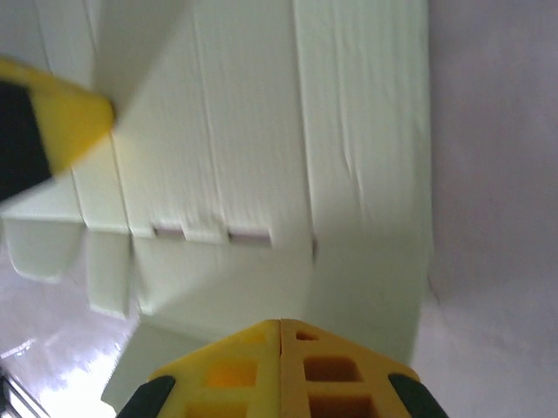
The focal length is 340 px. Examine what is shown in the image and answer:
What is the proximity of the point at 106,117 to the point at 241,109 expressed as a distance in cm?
6.9

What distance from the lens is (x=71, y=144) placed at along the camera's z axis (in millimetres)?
138

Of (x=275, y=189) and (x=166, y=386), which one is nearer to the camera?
(x=166, y=386)

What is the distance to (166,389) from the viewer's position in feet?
0.19

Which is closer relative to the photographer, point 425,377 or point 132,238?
point 425,377

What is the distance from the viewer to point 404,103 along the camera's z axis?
0.10m

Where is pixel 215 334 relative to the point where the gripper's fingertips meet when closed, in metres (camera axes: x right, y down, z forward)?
(-0.029, 0.023, 0.065)

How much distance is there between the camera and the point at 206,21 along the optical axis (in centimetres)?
12.4

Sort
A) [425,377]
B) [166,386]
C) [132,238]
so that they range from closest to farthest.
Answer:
[166,386] → [425,377] → [132,238]

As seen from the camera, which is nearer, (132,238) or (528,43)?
(528,43)

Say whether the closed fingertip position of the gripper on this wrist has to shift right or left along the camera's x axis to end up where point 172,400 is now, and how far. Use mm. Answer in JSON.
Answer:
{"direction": "left", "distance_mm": 18}

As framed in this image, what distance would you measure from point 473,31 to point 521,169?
37 millimetres

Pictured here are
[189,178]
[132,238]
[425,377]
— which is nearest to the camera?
[425,377]

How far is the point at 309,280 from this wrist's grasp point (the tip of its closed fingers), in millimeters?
36

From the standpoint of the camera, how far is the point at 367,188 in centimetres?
10.8

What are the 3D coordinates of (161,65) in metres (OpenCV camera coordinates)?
(-0.046, -0.059, 0.139)

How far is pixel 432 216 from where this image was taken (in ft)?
0.33

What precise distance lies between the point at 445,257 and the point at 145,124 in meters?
0.13

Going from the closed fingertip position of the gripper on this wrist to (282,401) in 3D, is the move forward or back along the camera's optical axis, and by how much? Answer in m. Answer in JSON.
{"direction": "back", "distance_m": 0.037}

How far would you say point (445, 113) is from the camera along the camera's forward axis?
3.62 inches

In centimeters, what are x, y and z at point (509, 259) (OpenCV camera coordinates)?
(6.4, 1.4, 9.2)

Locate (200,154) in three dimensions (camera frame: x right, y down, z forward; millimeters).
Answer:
(-30, -23, 139)

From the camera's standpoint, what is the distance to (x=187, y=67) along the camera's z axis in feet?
0.43

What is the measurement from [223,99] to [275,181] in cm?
3.7

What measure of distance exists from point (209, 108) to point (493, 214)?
102 millimetres

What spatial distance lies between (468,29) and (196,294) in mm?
141

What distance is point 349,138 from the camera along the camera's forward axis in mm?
107
